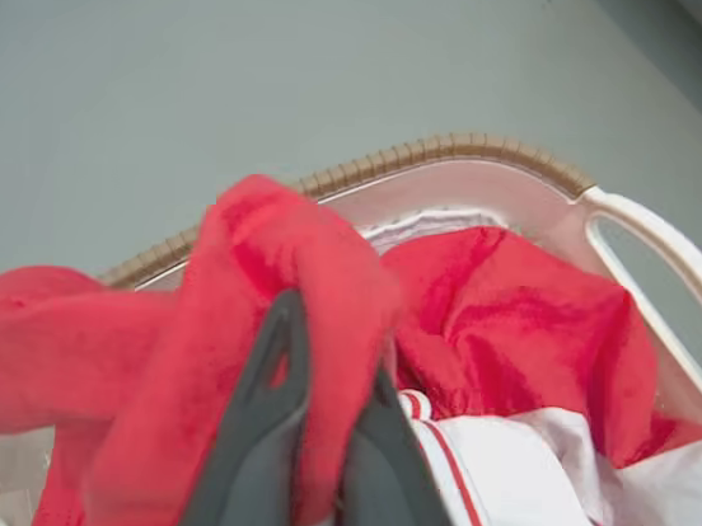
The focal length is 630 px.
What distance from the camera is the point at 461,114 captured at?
19.08 inches

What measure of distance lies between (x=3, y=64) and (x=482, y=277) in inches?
16.63

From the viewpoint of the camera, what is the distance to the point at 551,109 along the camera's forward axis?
1.614ft

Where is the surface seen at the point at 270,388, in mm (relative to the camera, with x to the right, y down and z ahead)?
(-11, 17, 82)

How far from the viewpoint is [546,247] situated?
31.0 cm

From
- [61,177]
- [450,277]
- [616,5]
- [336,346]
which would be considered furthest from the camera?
[616,5]

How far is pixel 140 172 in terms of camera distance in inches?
17.54

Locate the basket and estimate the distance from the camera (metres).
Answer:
[674,263], 0.258 metres

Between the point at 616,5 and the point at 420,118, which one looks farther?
the point at 616,5

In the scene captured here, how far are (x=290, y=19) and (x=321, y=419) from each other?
0.49 metres

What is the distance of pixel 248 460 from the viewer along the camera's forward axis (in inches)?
2.74

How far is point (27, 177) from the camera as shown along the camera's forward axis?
1.438 feet

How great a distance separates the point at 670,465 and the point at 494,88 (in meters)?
0.35

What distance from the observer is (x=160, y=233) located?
0.43 metres

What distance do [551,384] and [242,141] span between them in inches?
11.60

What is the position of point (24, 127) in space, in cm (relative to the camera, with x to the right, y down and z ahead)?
(-24.7, -10.4, 45.6)

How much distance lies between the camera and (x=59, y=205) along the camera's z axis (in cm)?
43.0

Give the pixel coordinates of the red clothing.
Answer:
(247,257)

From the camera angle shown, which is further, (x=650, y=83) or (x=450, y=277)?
(x=650, y=83)
